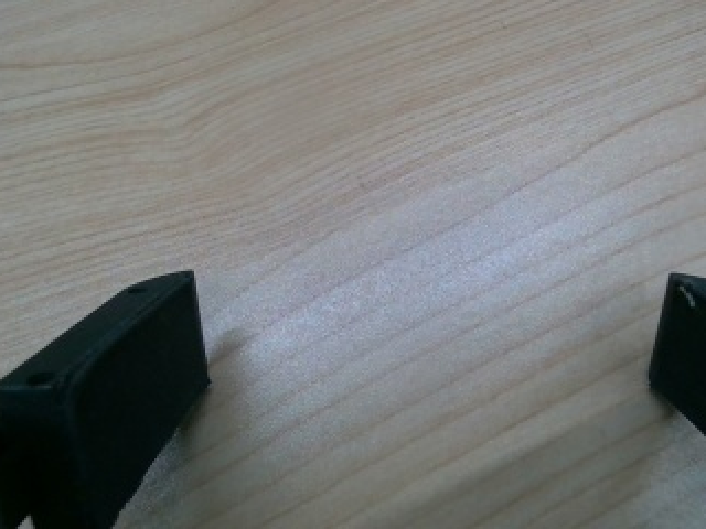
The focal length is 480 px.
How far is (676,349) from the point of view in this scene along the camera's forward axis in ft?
0.257

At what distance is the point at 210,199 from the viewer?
4.71 inches

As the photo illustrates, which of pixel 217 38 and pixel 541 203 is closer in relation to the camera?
pixel 541 203

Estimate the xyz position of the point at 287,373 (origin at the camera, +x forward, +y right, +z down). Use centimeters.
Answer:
(10.0, -1.3, 2.3)

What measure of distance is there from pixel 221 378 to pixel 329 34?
0.105 meters

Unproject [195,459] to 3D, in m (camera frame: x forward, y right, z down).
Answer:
(0.093, -0.030, 0.037)

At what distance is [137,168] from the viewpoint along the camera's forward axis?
0.410 ft

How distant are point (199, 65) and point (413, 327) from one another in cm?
10.0

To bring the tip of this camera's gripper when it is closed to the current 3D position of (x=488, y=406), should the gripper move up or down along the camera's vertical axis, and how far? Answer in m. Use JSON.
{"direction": "down", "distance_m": 0.021}

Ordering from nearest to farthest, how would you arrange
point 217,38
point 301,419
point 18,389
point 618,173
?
point 18,389
point 301,419
point 618,173
point 217,38

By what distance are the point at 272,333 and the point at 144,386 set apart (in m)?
0.035

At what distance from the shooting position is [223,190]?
0.396ft

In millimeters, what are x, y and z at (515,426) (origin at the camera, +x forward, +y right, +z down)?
(92, 32, 32)

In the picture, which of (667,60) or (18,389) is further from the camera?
(667,60)

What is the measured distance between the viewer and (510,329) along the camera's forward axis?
3.98 inches

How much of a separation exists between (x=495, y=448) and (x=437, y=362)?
20 mm

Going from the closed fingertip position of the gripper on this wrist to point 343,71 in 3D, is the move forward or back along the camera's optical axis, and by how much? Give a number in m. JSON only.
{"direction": "forward", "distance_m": 0.025}

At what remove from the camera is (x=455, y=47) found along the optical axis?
14.0cm

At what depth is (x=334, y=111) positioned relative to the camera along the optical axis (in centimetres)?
13.1

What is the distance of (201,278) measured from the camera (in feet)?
0.362

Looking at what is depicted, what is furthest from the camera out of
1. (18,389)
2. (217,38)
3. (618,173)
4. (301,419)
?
(217,38)

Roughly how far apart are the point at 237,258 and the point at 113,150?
48 mm

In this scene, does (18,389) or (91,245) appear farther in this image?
(91,245)

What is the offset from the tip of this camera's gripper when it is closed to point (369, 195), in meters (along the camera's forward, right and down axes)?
(0.005, -0.011, -0.025)

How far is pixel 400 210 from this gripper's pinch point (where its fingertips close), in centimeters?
2.1

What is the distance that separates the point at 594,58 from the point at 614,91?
0.045 ft

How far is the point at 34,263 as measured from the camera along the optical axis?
0.114 meters
